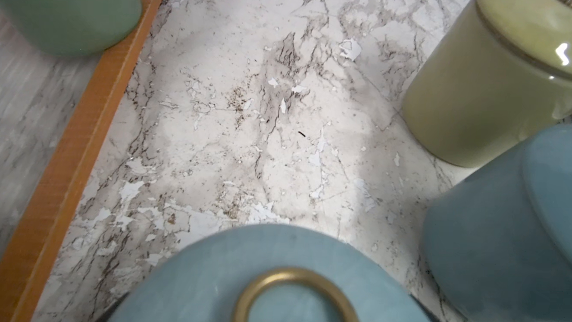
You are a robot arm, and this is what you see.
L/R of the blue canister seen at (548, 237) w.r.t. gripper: Right.
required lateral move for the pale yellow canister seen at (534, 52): Right.
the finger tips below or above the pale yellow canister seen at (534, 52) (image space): Below.
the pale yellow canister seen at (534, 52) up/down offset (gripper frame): Up: 0.062 m.
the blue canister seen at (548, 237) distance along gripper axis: 0.013 m.
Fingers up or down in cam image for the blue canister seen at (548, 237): Up.
